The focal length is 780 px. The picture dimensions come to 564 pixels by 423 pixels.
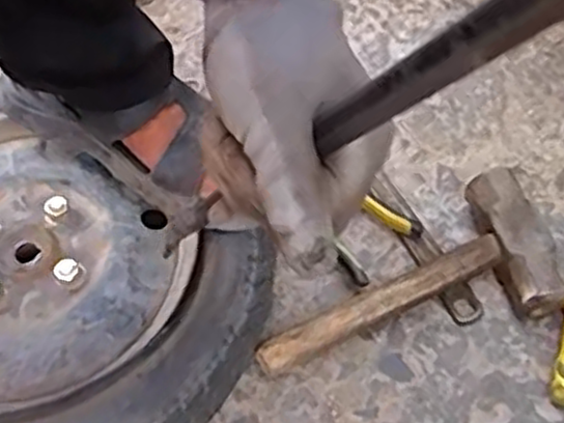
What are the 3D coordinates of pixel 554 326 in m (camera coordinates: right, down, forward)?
(0.256, 0.108, 0.722)

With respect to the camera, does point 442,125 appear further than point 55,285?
Yes

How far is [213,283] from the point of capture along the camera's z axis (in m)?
0.680

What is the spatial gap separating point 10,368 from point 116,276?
0.379 ft

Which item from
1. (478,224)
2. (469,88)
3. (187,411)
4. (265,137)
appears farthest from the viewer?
(469,88)

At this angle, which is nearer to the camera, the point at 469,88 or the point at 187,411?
the point at 187,411

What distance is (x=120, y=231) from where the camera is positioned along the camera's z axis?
2.383 ft

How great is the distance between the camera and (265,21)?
0.307 metres

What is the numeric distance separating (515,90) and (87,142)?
18.93 inches

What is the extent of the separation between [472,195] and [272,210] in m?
0.494

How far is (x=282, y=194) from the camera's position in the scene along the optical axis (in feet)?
0.978

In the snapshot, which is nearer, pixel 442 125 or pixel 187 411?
pixel 187 411

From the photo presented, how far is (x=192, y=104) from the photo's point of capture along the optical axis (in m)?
0.734

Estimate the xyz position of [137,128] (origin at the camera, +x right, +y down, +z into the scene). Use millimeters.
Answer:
(-130, -75, 709)

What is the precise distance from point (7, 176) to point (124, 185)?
0.116m

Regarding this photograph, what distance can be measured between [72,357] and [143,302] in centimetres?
7.5

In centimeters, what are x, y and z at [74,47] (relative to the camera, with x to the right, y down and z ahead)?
(-16.3, -12.9, 61.8)

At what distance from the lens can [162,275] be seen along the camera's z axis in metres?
0.703

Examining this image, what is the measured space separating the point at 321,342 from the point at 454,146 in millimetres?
284

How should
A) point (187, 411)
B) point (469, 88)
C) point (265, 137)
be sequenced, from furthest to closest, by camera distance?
point (469, 88) > point (187, 411) > point (265, 137)

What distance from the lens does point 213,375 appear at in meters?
0.637

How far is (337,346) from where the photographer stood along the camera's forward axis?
2.361 ft

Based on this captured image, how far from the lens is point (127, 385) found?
0.615 metres
